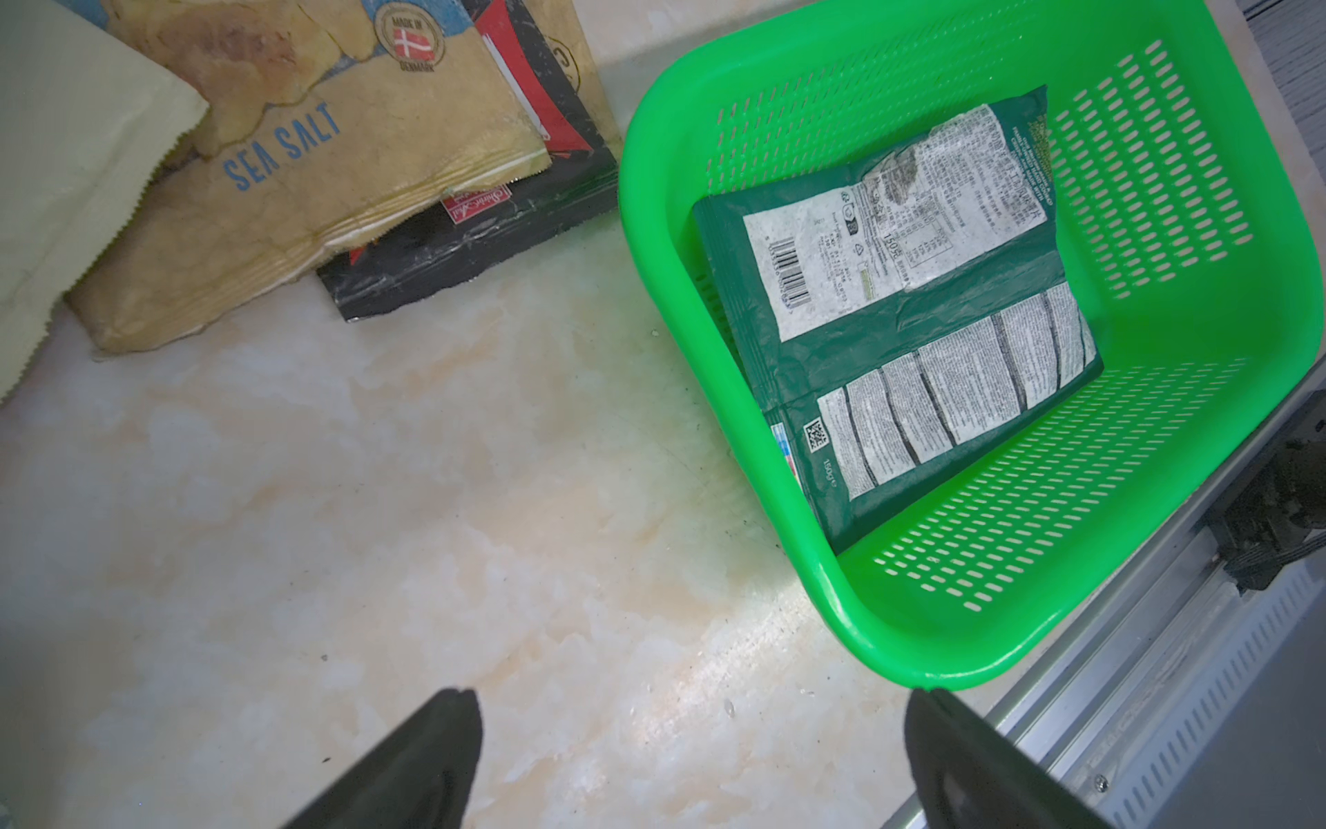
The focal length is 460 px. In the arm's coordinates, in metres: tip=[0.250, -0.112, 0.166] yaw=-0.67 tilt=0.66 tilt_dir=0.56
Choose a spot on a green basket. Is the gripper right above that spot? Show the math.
Green basket: pixel (1185, 243)
Spot straight below the gripper: (604, 584)
Gap right in the image ≈ 0.358 m
Gap up in the image ≈ 0.193 m
Image right, in the arm's axes = (cos(yaw), sin(yaw)) = (cos(-0.67), sin(-0.67)) = (0.784, -0.621)
Image up, in the arm's axes = (-sin(yaw), cos(yaw)) = (0.621, 0.784)
Move = gap right × image right + gap up × image up = 0.358 × (0.784, -0.621) + 0.193 × (0.621, 0.784) = (0.401, -0.071) m
Goal = tip + move = (0.250, -0.112) + (0.401, -0.071) = (0.651, -0.183) m
Length of the move = √(0.401² + (-0.071)²) = 0.407 m
Lined up (within 0.02 m)? 0.407 ≥ 0.02, so no
